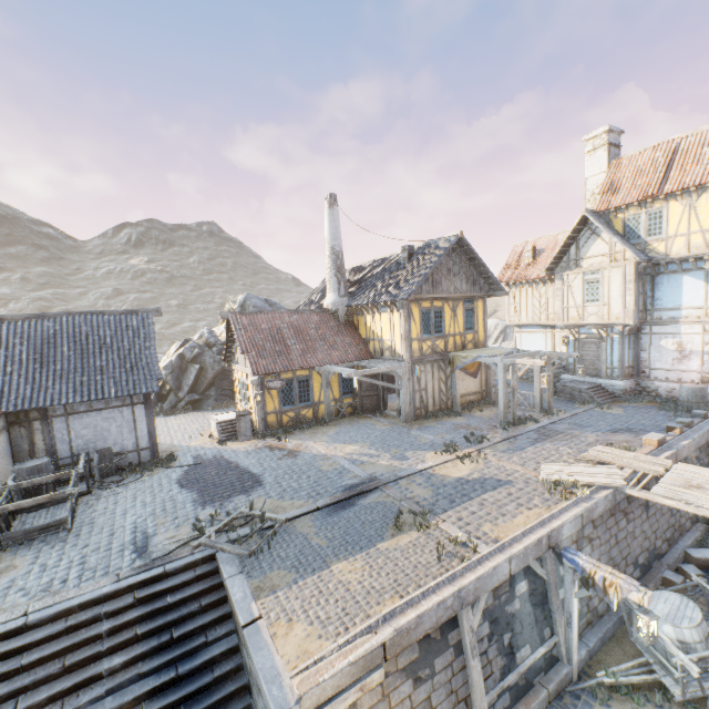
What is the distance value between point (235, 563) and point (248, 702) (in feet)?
7.56

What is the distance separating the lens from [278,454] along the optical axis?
1400 cm

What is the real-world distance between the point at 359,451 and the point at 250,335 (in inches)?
303

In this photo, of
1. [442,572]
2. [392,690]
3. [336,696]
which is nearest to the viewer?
[336,696]

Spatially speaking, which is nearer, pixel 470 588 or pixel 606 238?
pixel 470 588

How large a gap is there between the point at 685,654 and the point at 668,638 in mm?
341

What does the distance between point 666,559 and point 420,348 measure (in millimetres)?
11164

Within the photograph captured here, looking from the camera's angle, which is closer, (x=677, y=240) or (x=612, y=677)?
(x=612, y=677)

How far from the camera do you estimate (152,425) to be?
13875mm

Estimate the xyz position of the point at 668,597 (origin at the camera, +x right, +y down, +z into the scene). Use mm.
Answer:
(6953, 5383, 7848)

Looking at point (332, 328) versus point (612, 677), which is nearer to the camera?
point (612, 677)

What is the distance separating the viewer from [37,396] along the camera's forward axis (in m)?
11.5

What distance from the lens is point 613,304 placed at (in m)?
18.4

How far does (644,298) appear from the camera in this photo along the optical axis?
1789cm

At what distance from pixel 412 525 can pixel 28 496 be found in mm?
11777

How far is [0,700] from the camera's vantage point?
5781 mm

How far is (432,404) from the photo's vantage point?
17875 mm

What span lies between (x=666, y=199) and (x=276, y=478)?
828 inches

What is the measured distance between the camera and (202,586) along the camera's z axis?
299 inches

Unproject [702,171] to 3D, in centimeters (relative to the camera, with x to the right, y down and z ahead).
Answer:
(1527, -804, 1554)

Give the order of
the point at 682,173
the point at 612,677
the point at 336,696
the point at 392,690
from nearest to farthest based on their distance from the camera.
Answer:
the point at 336,696, the point at 392,690, the point at 612,677, the point at 682,173

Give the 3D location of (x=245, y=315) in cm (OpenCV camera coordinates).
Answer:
(-547, -197, 1777)

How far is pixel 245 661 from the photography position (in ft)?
21.6
